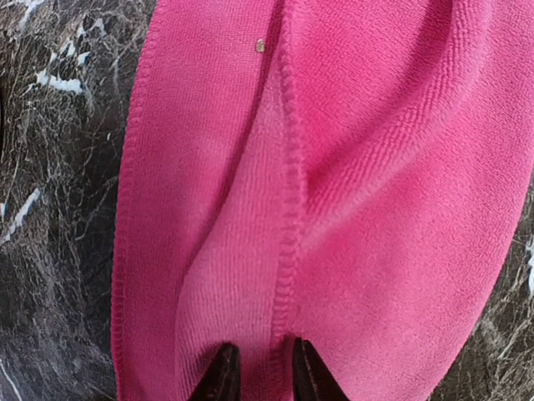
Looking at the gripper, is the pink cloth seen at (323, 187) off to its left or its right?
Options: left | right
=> right
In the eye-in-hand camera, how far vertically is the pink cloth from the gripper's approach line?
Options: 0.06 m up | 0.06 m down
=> 0.06 m up
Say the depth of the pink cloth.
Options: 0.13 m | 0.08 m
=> 0.08 m
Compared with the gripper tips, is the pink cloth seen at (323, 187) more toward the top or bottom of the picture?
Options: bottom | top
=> top
